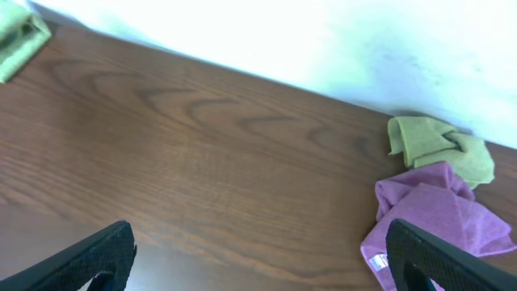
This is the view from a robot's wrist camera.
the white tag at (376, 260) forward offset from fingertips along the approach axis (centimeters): 24
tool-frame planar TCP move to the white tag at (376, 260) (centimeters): 19 to the right; 28 down
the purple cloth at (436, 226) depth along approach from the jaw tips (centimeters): 24
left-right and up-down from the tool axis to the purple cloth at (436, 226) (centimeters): 27 to the right; 21 down
